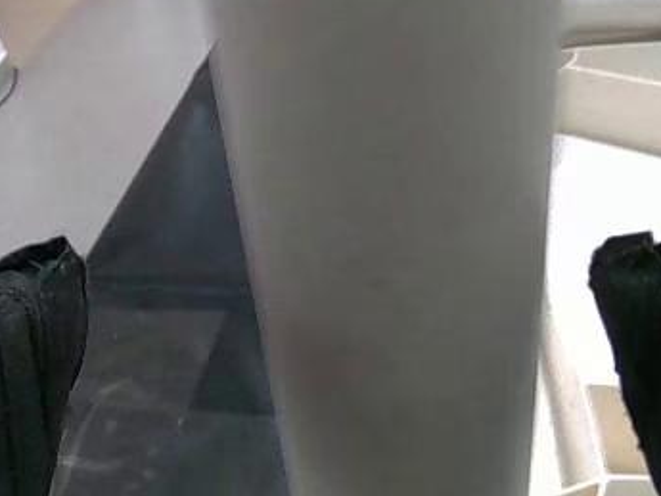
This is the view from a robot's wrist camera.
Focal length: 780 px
Is the spot at pixel (391, 445) set back farther from the camera than the spot at pixel (445, 152)?
A: No B: Yes
-> B
Need depth of the spot at pixel (340, 485) from the camera.
A: 10.8 cm B: 6.9 cm
-> A
what depth is the spot at pixel (644, 338) at
A: 14.6 cm B: 5.9 cm C: 9.2 cm
-> C
For this image, determine the depth of the spot at pixel (514, 330).
A: 17.3 cm B: 9.5 cm
-> B
